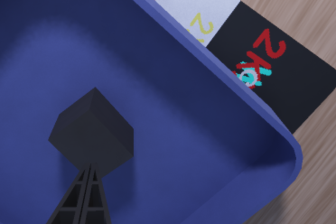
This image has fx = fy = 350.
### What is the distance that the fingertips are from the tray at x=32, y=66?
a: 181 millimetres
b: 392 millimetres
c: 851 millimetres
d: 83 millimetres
d: 83 millimetres

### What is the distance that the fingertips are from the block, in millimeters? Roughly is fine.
25 millimetres

